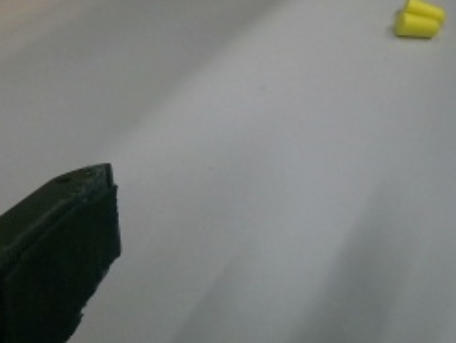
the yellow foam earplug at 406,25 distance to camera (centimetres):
22
